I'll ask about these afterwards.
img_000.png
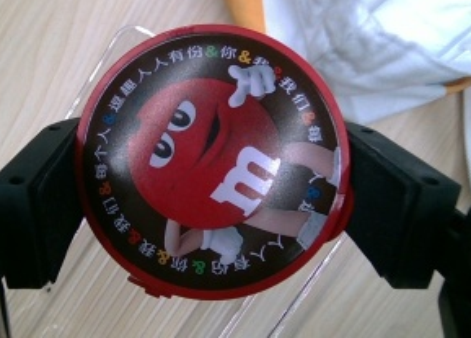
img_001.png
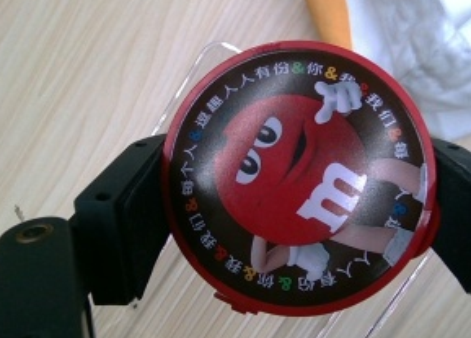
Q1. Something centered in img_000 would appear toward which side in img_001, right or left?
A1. right

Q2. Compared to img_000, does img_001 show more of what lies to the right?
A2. no

